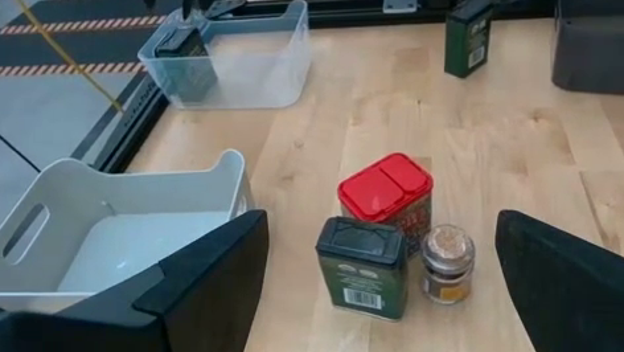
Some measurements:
The point at 57,25 or the point at 188,135: which one is nearer the camera?
the point at 188,135
Depth of the point at 24,303 from the viewer?
about 12.6 inches
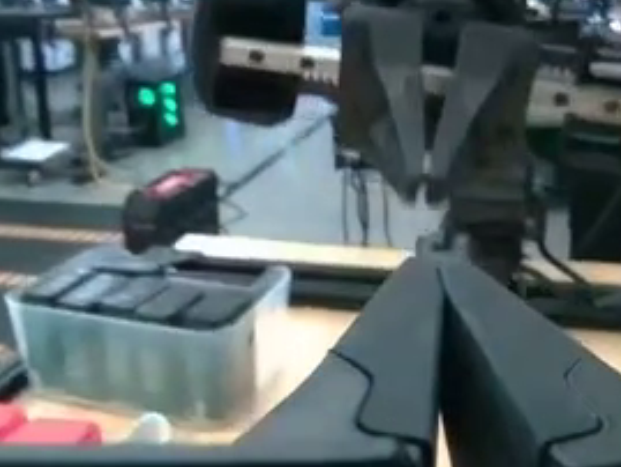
The point at 250,359 or the point at 181,128: which one is nearer the camera?
the point at 250,359
Depth of the point at 391,19 from the viewer?
about 10.4 inches
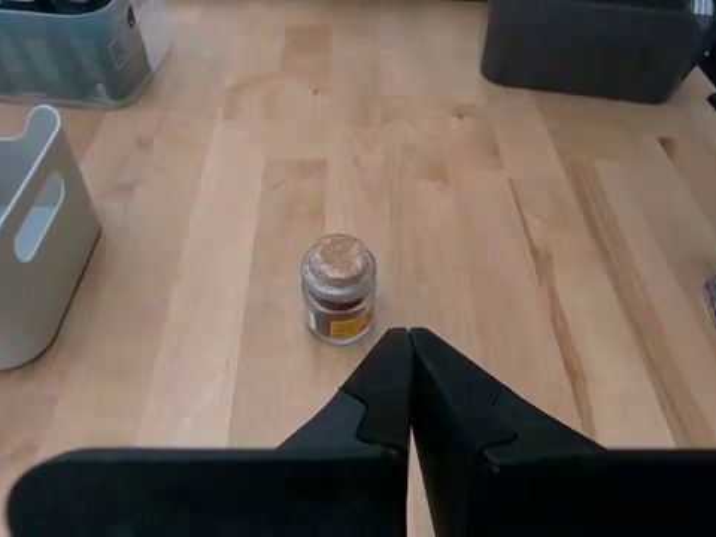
The point at 503,375 or the point at 592,185: which one is nearer the camera?
the point at 503,375
Depth of the point at 134,166 from the viewer?
about 14.5 inches
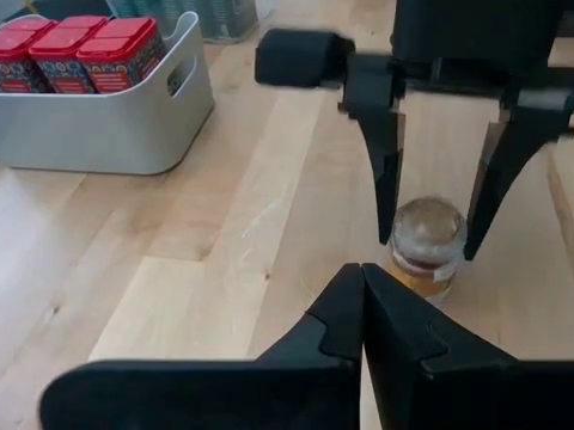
The point at 298,49 or the point at 193,301: which one is nearer the camera?
the point at 298,49
Depth of the point at 68,139 from the viewer?
about 12.4 inches
